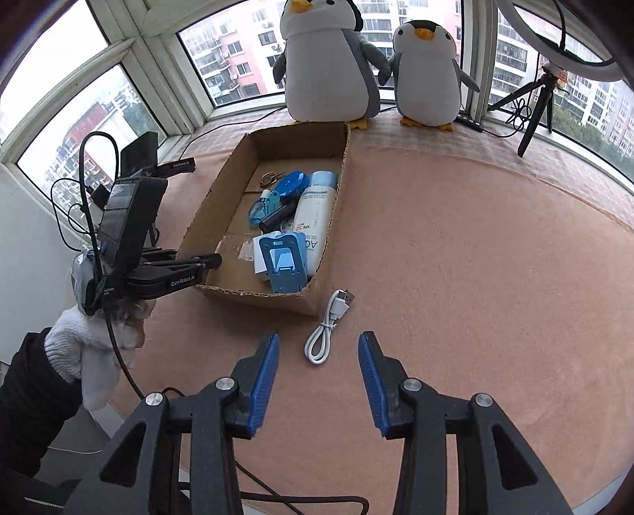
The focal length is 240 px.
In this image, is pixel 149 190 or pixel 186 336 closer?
pixel 149 190

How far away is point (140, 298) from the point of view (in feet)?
0.551

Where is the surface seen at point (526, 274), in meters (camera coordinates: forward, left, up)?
(0.221, -0.255, 0.001)

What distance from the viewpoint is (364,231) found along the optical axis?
11.37 inches

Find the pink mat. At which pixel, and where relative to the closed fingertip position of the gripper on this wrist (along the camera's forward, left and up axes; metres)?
(475,277), offset (0.107, -0.177, 0.034)

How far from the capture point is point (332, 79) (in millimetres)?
313

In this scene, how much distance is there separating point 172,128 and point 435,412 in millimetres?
786

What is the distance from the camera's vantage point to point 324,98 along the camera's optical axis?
1.132 feet

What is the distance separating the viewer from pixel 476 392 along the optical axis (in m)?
0.186

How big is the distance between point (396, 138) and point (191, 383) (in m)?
0.483

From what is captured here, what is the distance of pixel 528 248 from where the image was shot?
0.765 ft

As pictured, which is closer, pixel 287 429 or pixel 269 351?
pixel 269 351

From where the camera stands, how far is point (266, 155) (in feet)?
1.224

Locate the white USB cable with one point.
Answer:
(326, 329)

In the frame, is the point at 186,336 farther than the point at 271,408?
Yes

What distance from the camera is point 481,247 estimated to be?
0.818 feet

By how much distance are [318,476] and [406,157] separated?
43.3cm

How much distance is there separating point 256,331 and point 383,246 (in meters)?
0.173

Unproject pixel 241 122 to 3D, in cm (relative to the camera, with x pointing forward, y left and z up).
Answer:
(48.0, 18.4, 36.3)
